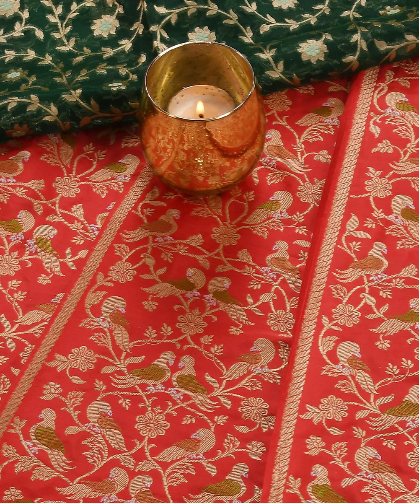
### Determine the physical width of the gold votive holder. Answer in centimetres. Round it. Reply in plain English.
The gold votive holder has a width of 7 cm.

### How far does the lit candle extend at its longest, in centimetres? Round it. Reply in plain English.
Measured end to end, the lit candle is approximately 4 cm.

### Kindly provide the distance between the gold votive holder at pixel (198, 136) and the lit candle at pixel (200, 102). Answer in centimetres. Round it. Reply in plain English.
The segment joining the gold votive holder at pixel (198, 136) and the lit candle at pixel (200, 102) has a length of 4 cm.

